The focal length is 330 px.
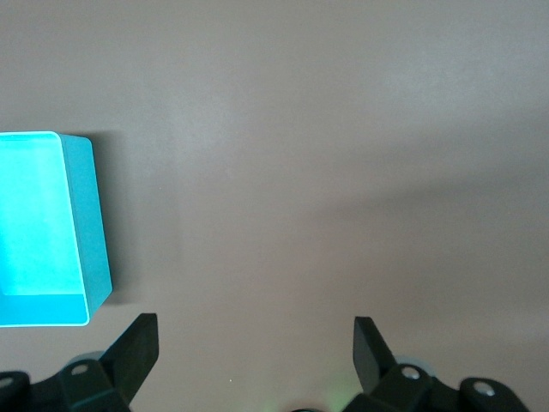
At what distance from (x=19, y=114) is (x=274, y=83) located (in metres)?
0.45

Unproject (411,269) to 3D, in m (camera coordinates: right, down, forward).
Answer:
(0.257, 0.114, 0.636)

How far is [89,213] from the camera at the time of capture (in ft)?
1.88

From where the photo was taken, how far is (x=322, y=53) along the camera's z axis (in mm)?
556

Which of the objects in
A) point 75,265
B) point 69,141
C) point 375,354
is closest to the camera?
point 375,354

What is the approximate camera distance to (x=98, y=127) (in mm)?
585

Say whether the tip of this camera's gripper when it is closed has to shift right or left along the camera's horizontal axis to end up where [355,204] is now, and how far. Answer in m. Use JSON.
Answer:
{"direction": "right", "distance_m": 0.154}

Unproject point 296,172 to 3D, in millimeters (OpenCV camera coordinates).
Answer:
(35, -67, 599)

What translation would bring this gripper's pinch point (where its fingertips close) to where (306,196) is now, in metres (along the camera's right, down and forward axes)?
(0.064, -0.087, 0.444)

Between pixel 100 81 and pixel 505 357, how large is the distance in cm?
94.0

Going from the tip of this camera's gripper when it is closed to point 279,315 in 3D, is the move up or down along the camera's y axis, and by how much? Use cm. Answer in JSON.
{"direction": "down", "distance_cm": 14.8}

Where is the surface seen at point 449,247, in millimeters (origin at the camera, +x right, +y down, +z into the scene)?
(327, 72, 626)

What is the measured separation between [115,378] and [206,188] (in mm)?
507

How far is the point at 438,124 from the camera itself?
579mm

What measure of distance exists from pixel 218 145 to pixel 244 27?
199mm

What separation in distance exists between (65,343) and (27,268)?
17.4 cm

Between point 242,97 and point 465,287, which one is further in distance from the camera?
point 465,287

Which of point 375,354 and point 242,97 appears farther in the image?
point 242,97

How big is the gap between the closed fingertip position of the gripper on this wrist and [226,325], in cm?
53.6

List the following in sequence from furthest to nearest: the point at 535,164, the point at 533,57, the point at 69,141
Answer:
the point at 535,164, the point at 533,57, the point at 69,141

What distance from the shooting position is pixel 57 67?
56.5 cm

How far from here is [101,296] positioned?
23.81 inches

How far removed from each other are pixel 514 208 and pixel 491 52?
0.28 meters

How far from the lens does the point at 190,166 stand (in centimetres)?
59.9

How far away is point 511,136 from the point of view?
582 millimetres

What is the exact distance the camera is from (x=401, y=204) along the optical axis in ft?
2.00

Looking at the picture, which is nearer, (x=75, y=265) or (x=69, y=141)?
(x=69, y=141)
